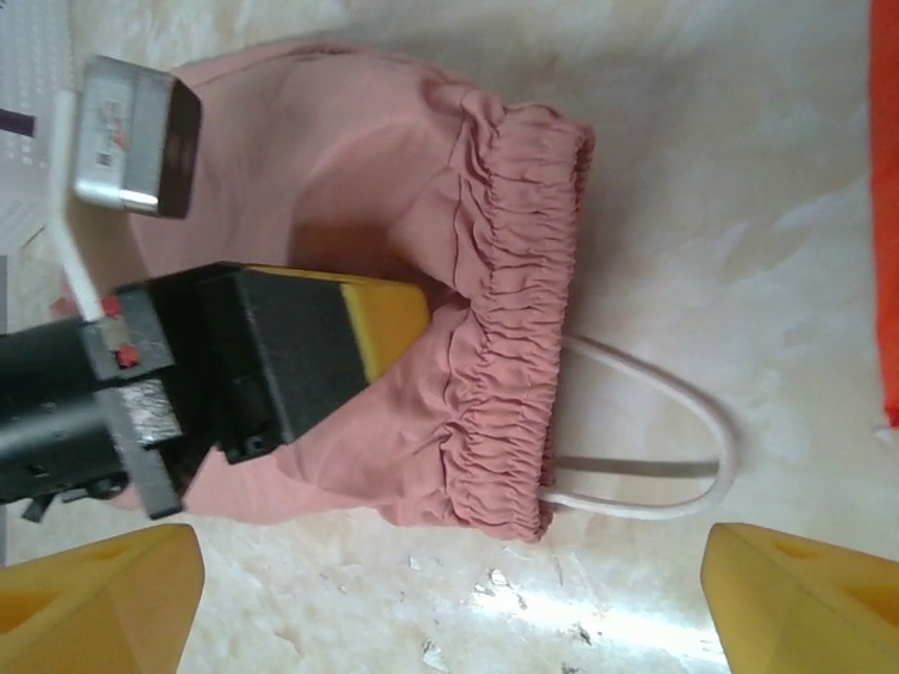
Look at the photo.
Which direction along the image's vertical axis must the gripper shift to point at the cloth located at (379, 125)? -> up
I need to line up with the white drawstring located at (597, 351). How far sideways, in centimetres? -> right 5.6
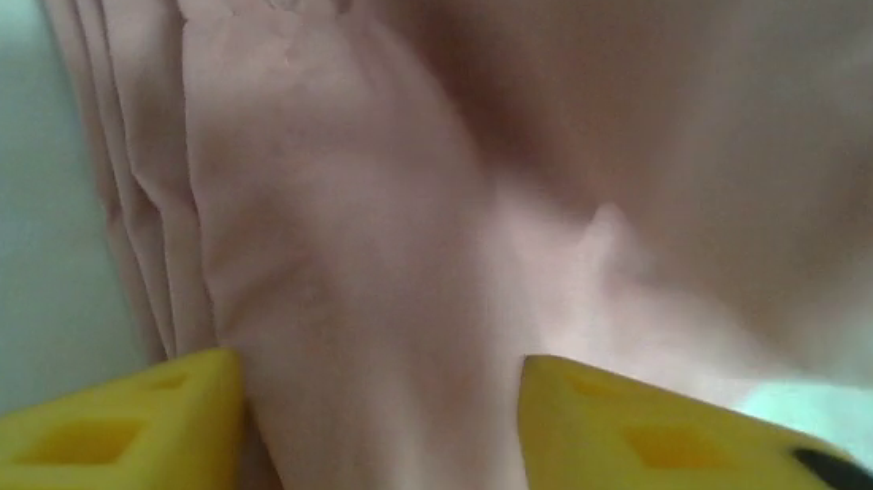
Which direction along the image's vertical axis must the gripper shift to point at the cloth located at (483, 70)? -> up
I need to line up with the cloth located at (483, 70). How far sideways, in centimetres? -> right 2.2
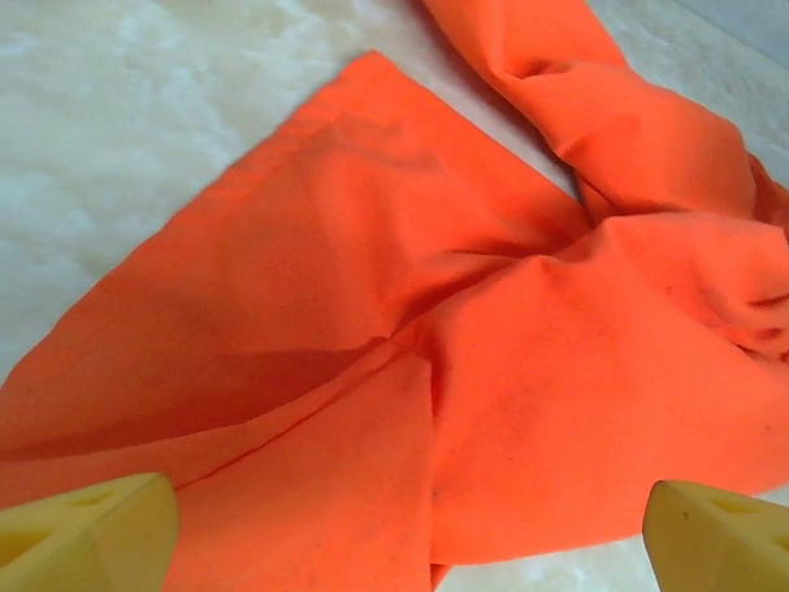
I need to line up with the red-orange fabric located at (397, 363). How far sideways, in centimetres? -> left 0.6
